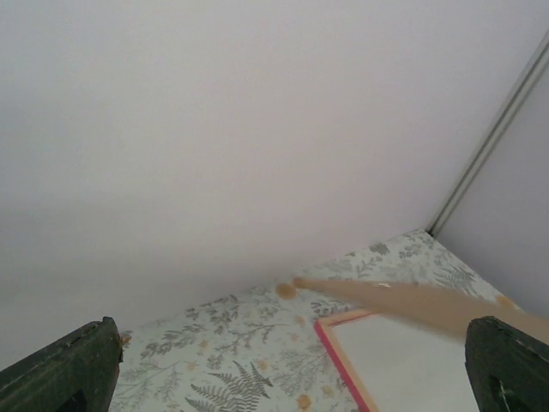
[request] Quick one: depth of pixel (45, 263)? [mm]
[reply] Around 416 mm.
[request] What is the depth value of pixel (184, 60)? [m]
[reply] It's roughly 0.36 m from the lens.
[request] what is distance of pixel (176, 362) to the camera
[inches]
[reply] It's about 21 in away.
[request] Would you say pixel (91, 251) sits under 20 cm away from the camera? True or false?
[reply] false
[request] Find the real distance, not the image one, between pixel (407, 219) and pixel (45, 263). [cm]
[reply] They're about 78 cm apart.
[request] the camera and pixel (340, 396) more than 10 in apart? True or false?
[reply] true
